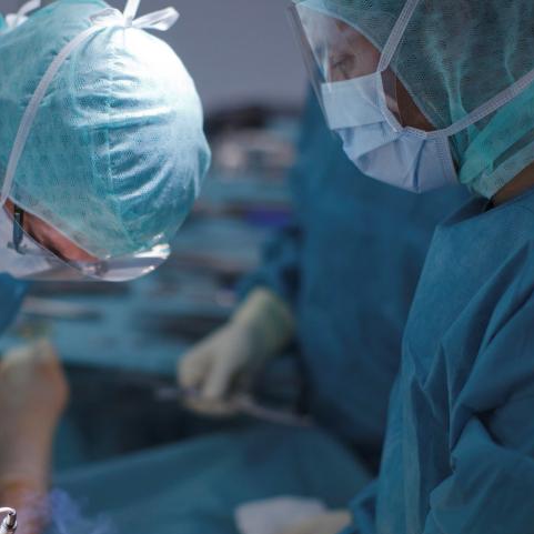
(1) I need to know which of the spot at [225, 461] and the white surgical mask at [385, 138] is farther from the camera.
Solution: the spot at [225, 461]
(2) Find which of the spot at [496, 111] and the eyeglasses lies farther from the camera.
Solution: the eyeglasses
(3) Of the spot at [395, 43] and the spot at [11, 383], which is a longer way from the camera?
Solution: the spot at [11, 383]
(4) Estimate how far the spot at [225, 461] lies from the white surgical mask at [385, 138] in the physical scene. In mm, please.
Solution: 576 millimetres
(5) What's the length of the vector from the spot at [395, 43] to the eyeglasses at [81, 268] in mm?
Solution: 317 millimetres
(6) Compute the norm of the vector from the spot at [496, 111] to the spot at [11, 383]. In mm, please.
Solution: 682 millimetres
